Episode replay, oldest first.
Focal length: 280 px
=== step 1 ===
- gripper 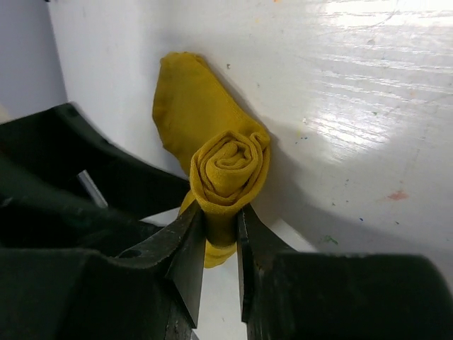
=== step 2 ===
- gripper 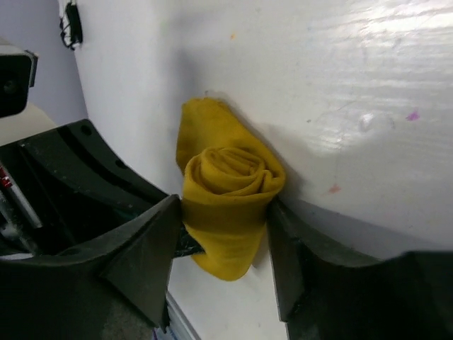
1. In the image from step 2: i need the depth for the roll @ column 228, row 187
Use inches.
5.3 in
